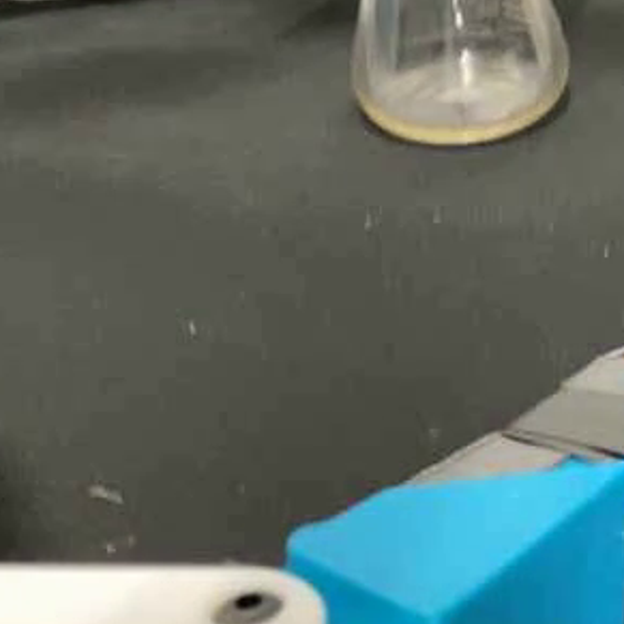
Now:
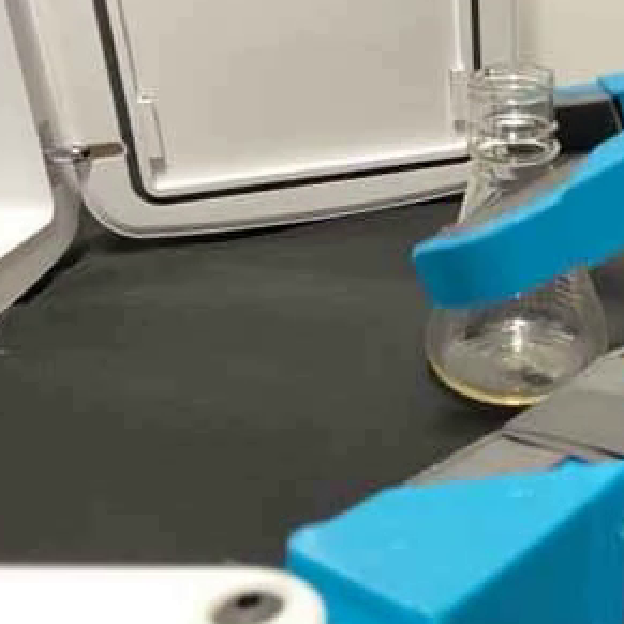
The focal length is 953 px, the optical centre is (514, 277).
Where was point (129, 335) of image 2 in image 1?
[11, 97]
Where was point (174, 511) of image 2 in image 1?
[50, 270]
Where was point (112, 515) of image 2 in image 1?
out of view
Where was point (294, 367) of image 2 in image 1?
[202, 119]
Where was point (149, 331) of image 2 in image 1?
[34, 91]
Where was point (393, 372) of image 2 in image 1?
[318, 117]
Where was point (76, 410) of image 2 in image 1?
out of view
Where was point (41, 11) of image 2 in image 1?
out of view
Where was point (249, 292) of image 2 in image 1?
[153, 47]
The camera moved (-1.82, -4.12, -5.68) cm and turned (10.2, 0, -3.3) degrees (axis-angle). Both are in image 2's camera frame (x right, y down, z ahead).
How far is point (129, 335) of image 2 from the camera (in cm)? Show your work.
Match in image 1: (11, 97)
Lens distortion: too large to triangulate
Depth by eye: about 45.6 cm
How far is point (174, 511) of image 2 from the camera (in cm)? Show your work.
Match in image 1: (50, 270)
Lens distortion: too large to triangulate
Depth by eye: about 33.8 cm
